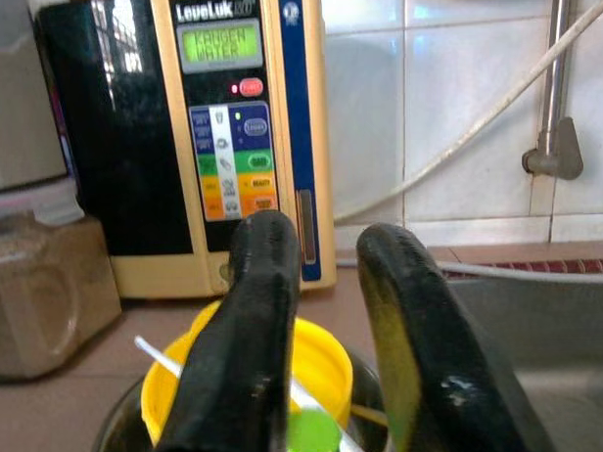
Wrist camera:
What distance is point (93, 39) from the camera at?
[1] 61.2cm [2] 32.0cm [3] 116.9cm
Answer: 2
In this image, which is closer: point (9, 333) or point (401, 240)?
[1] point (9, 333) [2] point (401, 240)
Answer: 2
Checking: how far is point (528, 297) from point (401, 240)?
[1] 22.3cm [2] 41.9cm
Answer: 2
